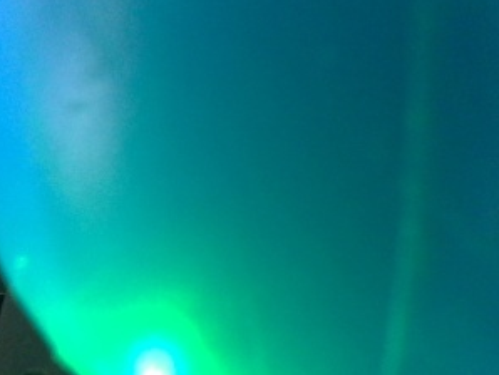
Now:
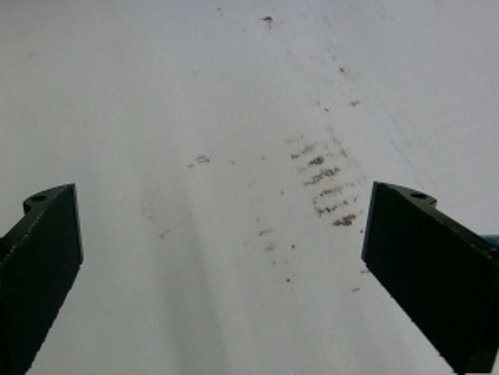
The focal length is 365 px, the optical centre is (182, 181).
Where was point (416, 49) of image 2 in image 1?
out of view
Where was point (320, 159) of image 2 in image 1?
out of view
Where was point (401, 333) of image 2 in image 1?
out of view
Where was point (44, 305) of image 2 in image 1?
on the gripper
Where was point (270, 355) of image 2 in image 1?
out of view
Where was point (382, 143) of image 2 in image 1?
out of view
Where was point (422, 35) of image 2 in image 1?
out of view
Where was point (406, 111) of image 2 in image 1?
out of view
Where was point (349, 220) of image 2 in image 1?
out of view
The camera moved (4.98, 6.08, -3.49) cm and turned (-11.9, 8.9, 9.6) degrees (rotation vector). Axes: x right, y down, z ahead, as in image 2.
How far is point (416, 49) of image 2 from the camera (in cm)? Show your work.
Same point in image 1: out of view, so can't triangulate
Depth by eye ≈ 29.3 cm
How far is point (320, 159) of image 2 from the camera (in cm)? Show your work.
Same point in image 1: out of view, so can't triangulate
Depth by eye ≈ 25.5 cm
